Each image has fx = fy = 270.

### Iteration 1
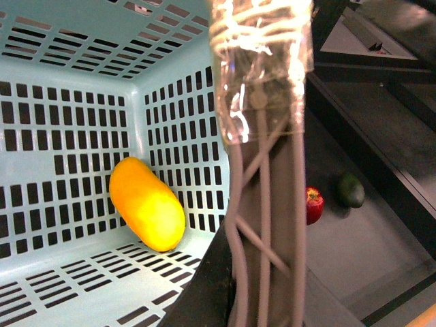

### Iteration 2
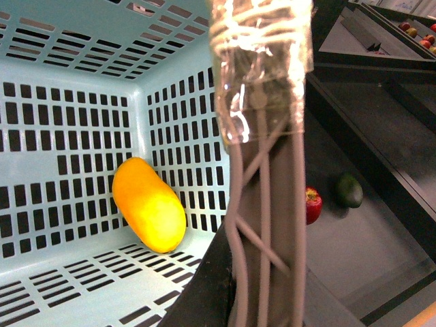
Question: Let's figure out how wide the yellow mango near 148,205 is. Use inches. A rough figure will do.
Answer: 2 inches.


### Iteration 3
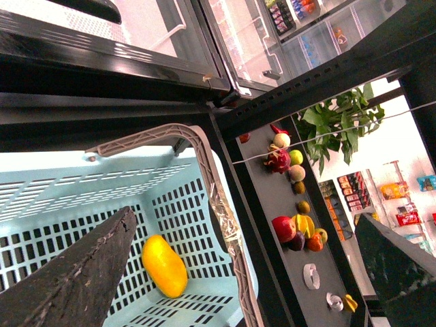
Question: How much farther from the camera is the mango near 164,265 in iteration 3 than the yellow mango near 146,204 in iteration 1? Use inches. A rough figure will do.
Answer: 9 inches.

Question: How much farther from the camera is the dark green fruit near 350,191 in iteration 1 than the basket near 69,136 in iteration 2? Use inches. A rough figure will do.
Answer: 16 inches.

